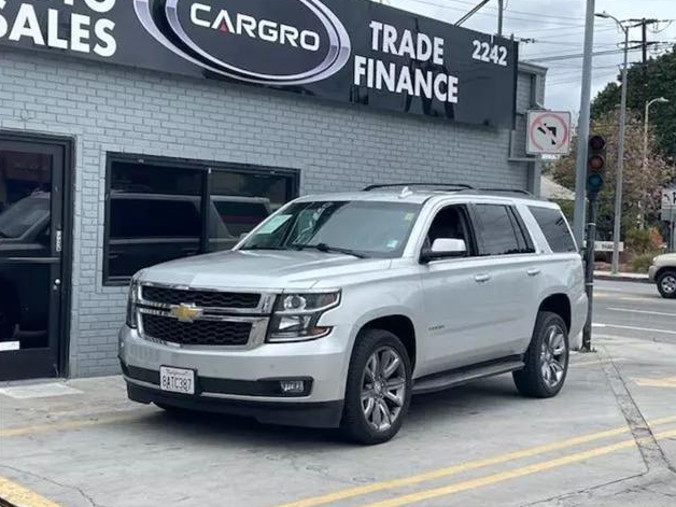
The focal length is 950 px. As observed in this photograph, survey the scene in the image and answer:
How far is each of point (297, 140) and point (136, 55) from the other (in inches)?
101

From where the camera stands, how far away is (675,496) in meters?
6.23

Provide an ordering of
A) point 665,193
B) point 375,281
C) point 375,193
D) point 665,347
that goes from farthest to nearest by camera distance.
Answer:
1. point 665,193
2. point 665,347
3. point 375,193
4. point 375,281

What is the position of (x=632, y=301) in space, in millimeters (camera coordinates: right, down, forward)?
(7483, 1231, 24103)

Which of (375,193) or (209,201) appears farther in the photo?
(209,201)

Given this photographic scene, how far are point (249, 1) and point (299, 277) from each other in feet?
16.6

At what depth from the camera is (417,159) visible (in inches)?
531

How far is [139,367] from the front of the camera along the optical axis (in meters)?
7.21

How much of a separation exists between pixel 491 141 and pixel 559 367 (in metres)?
5.67

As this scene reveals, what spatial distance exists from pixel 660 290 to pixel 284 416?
20706 millimetres

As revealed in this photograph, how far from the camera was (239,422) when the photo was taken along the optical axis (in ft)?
25.8

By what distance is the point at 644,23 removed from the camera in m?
56.3

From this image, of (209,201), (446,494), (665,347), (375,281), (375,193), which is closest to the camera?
(446,494)

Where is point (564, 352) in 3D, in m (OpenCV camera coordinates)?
(2.39, 1.04, 9.99)

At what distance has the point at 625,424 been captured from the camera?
337 inches

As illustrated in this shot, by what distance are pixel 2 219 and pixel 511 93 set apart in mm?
8571

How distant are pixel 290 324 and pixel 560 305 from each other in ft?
14.0

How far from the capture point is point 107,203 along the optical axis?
9.79 m

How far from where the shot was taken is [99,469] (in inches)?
251

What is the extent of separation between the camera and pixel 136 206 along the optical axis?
33.3 feet

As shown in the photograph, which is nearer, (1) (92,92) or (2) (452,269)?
(2) (452,269)

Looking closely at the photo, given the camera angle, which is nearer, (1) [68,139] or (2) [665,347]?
(1) [68,139]

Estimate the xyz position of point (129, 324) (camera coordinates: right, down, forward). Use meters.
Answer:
(-1.65, 0.56, 7.51)
